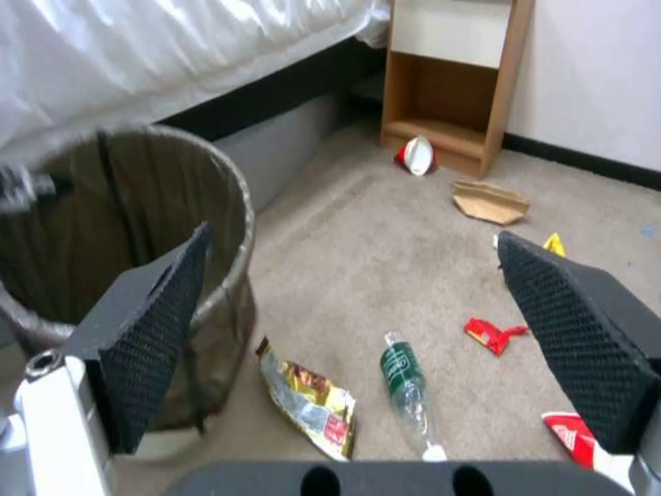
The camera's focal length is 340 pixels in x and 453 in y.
Query: please estimate depth for the spot at pixel (562,125)
Result: Around 117.2 cm.
Query: Need depth of the spot at pixel (25,233) from the camera.
Result: 36.4 cm, roughly.
Query: I'd like the distance from the camera to the spot at pixel (444,129).
Result: 124.4 cm from the camera.
Query: Are the camera and the spot at pixel (456,229) separated by more than 40 cm? Yes or no?
Result: Yes.
Query: From the camera, how far is the spot at pixel (474,380)?
Result: The camera is 56.6 cm from the spot at pixel (474,380).
